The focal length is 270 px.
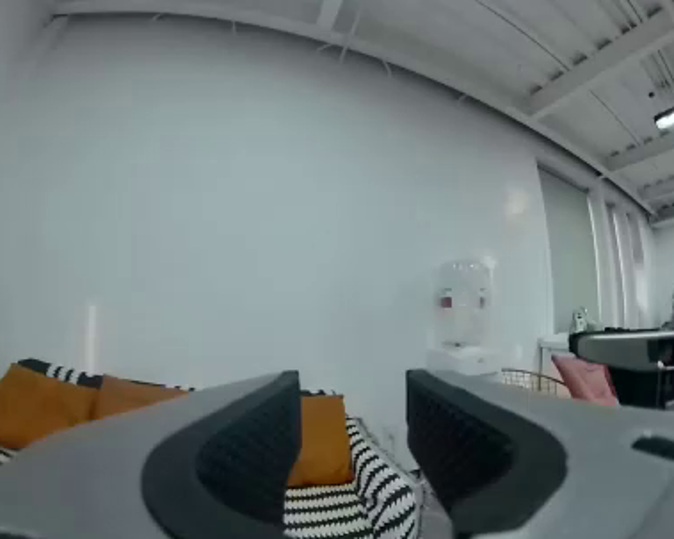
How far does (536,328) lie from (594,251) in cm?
197.9

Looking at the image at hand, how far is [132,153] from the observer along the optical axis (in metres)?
1.136

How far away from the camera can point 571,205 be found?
2499 millimetres

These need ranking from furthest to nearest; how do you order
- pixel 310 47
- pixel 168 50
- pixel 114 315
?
pixel 310 47 > pixel 168 50 > pixel 114 315

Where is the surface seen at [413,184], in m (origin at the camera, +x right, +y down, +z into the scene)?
(0.482, -0.538, 1.604)

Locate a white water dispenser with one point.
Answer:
(461, 313)

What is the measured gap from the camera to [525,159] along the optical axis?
2051 millimetres

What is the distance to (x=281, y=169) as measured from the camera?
136.5cm

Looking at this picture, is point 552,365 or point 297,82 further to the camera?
point 552,365

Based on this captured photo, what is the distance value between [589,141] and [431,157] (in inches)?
98.07

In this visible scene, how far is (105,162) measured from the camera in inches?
42.87

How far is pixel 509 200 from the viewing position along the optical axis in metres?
1.880

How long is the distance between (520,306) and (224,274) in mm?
1987

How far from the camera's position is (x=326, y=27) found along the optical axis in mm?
1299

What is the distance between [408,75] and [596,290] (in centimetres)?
327.8

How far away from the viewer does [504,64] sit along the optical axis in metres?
1.566

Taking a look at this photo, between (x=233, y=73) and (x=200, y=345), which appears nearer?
(x=200, y=345)

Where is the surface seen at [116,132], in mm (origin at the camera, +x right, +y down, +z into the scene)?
(-1194, -701, 1113)
